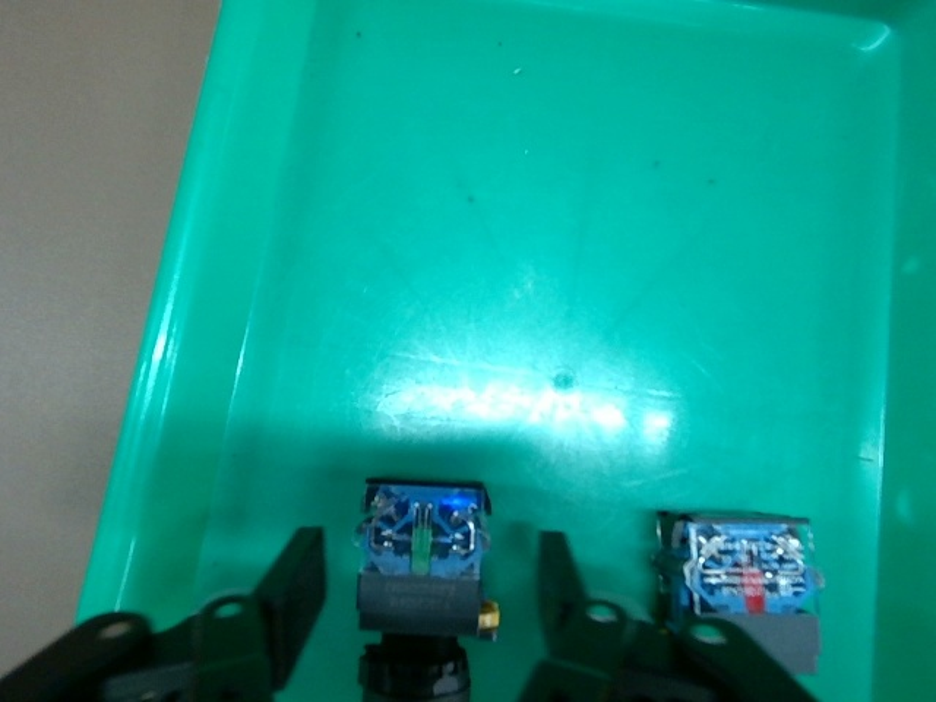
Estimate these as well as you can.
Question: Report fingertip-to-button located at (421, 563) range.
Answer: 1.8 cm

